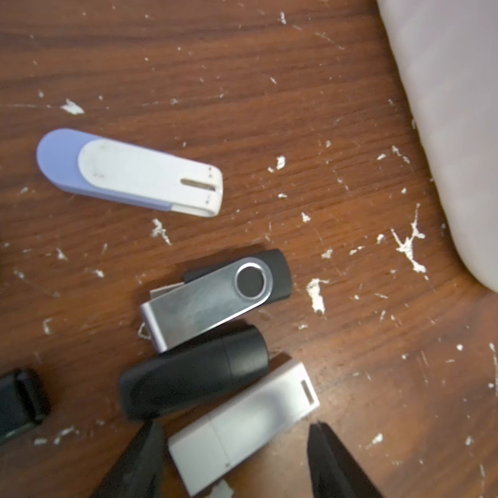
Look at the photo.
Actual length of the white drive located at (244, 421), please. -> I make the white drive located at (244, 421) about 2 in.
Does the white drive located at (244, 421) measure wider than 2 in across? -> no
For the log: distance between the black capped drive located at (192, 379) and the metal swivel drive located at (215, 296)? -> That's roughly 1 in.
